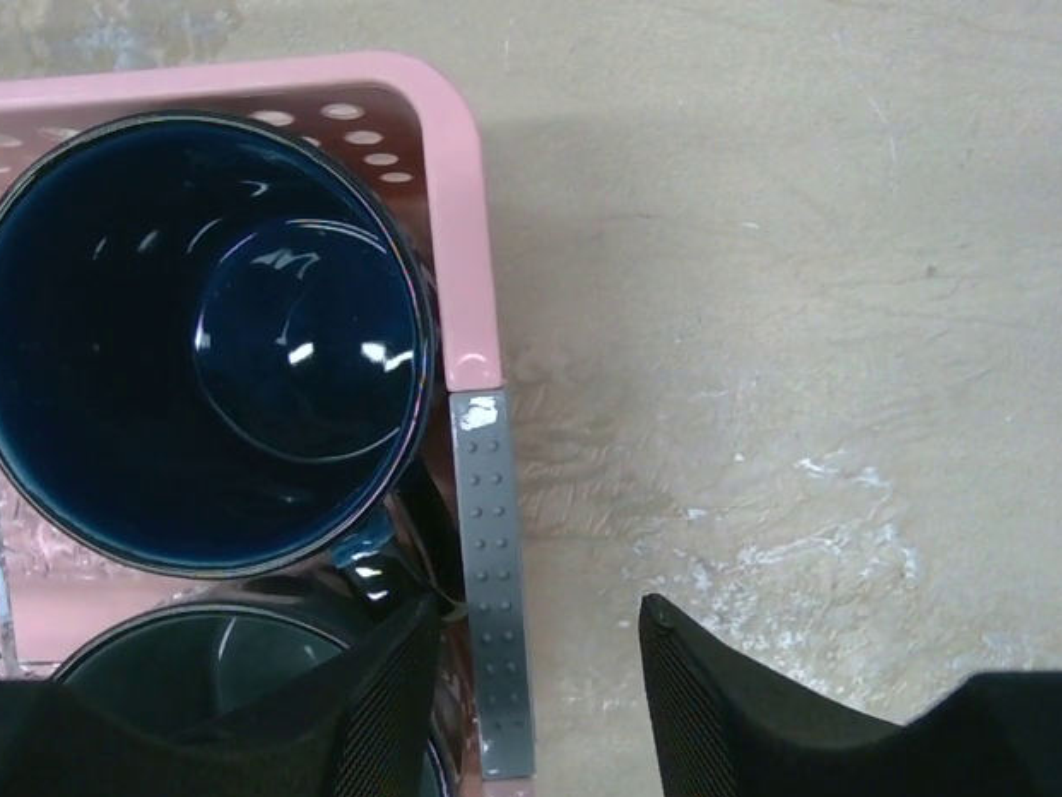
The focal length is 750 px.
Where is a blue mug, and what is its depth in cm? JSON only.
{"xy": [197, 317], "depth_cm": 20.5}
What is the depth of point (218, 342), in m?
0.21
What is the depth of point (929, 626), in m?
0.23
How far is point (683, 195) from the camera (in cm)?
22.0
